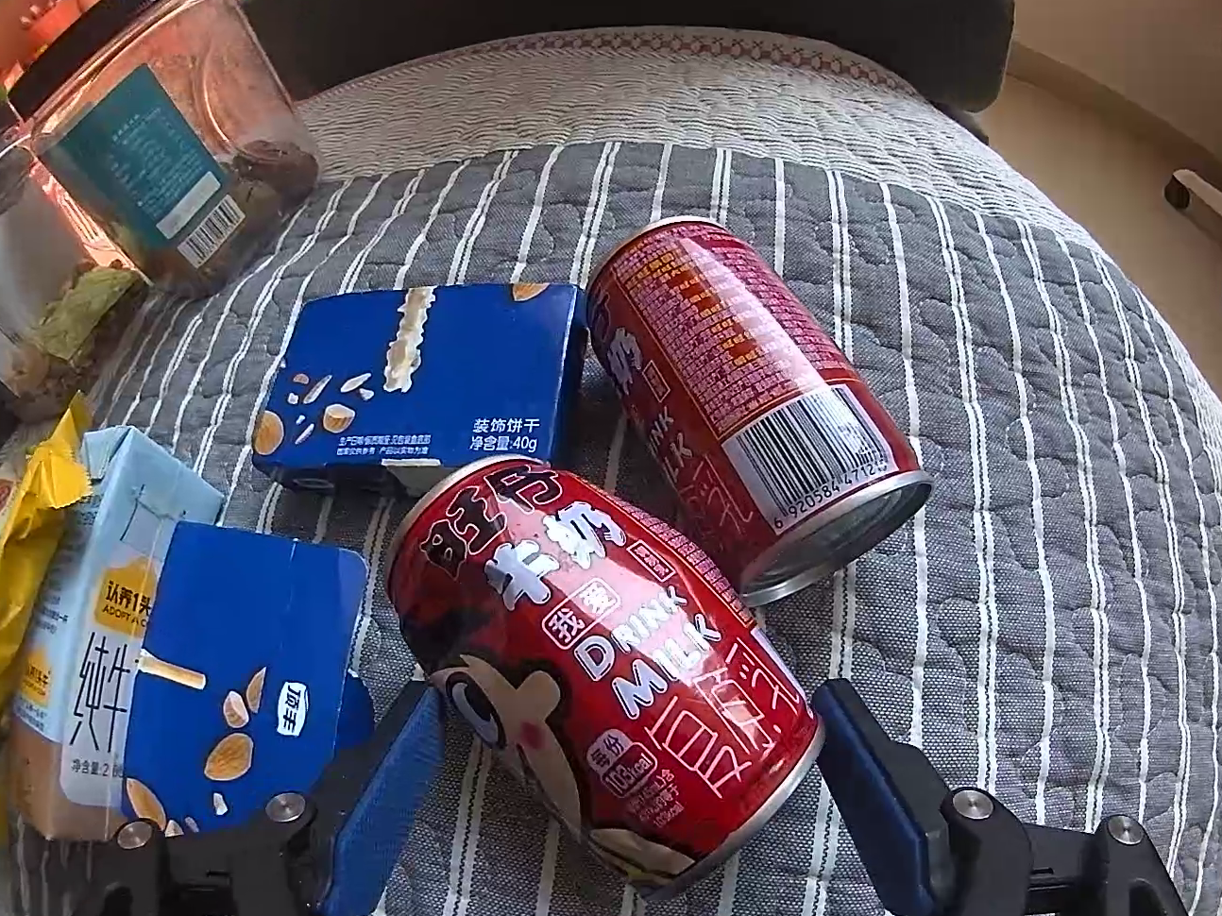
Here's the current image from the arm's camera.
Along the camera's viewing axis, the grey striped quilted cover is 130 millimeters out.
Along the camera's viewing axis, the red drink can at (570, 624) is 93 millimeters out.
The real-world distance between the red drink can at (570, 624) and the grey striped quilted cover at (1069, 629) is approximately 141 millimeters.
In reality, the red drink can at (570, 624) is 53 millimeters wide.
